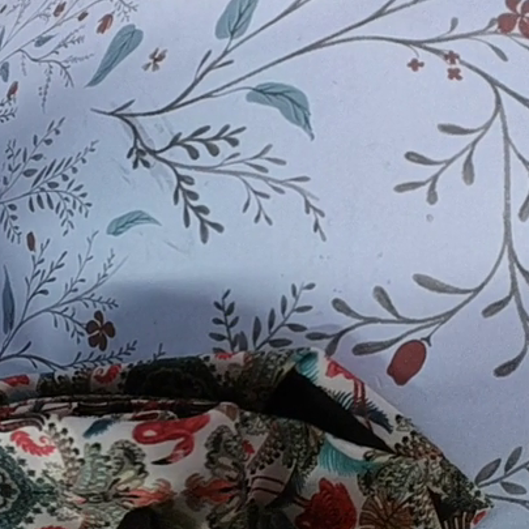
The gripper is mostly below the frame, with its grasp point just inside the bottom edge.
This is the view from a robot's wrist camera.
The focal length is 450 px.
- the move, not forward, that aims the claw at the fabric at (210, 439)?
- Right: 0.0 inches, then up: 1.1 inches.
